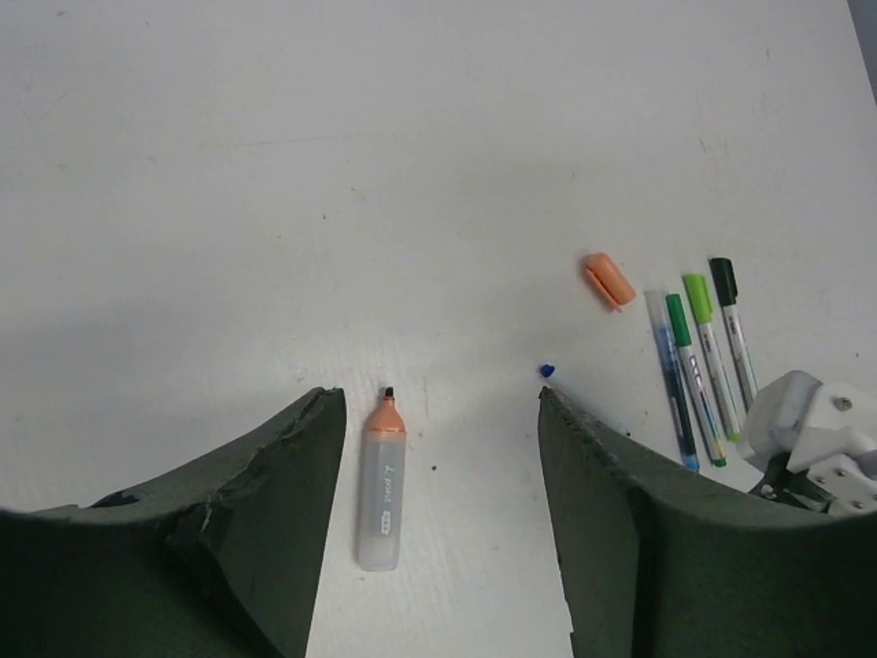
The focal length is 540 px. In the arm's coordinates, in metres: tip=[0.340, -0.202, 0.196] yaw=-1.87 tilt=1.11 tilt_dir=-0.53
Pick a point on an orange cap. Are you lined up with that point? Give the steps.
Orange cap: at (600, 270)
Spot straight below the gripper: (314, 416)
Offset right in the image ≈ 0.192 m
Offset up in the image ≈ 0.105 m
Image right, in the arm's axes = (cos(yaw), sin(yaw)) = (cos(-1.87), sin(-1.87)) = (-0.295, -0.956)
Image up, in the arm's axes = (-sin(yaw), cos(yaw)) = (0.956, -0.295)
Move = offset right · image right + offset up · image up = 0.192 · (-0.295, -0.956) + 0.105 · (0.956, -0.295) = (0.044, -0.215) m
Target = tip + move = (0.340, -0.202) + (0.044, -0.215) = (0.384, -0.417) m
Length of the move = √(0.044² + (-0.215)²) = 0.219 m
Lined up (within 0.02 m)? 0.219 ≥ 0.02, so no
